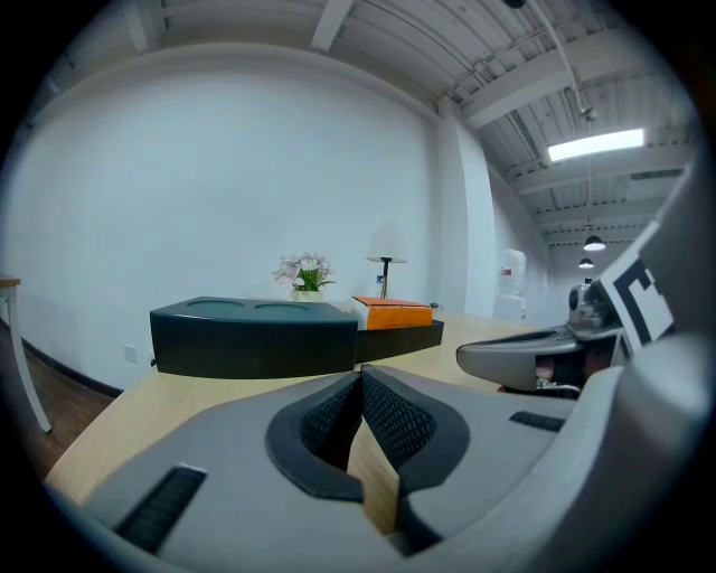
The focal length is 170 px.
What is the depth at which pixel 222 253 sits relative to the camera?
630 millimetres

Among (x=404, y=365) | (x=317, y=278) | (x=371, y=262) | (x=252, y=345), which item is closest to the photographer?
(x=252, y=345)

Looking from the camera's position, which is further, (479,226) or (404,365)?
(479,226)

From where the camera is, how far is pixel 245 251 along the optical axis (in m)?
0.678

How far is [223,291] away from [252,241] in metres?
0.267

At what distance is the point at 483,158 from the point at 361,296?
1.801 metres

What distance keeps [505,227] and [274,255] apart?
2.795m

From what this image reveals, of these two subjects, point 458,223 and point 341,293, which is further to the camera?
point 458,223

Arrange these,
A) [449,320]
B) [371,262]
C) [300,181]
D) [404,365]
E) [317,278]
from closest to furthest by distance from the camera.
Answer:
[404,365]
[317,278]
[449,320]
[300,181]
[371,262]

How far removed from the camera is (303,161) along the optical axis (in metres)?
0.753

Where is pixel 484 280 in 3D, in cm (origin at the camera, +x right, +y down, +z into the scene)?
(100.6, -3.8, 117.3)

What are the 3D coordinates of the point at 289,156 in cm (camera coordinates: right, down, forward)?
(-36.8, -67.5, 71.6)

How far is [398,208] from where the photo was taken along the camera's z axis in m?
1.040

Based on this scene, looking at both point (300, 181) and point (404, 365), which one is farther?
point (300, 181)

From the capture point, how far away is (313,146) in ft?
2.510

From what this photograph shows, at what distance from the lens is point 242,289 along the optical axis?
0.681m

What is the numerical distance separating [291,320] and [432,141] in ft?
5.919

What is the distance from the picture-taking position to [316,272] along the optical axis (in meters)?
0.470

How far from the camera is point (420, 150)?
1.103m

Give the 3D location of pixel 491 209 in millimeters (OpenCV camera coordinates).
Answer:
(1183, -676, 1211)

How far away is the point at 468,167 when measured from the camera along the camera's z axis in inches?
41.66

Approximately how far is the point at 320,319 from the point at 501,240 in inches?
103.63

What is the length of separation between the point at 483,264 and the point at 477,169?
851mm
